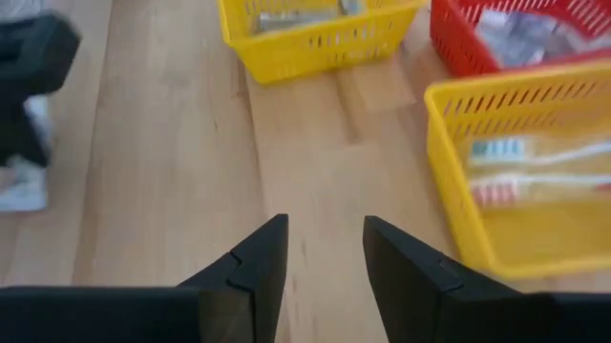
Operator: Toward the red basket located at [463, 51] in the image: is the toothbrush located at [497, 191] moved up or down?
Robot: up
Operator: If the gripper travels 5 inches the way it's pointing, do its fingertips stop short of the point level with the toothbrush located at [497, 191]? Yes or no?
Robot: no
Operator: Would the gripper's fingertips be past the red basket located at [463, 51] after a 10 inches push forward? Yes or no?
Robot: yes
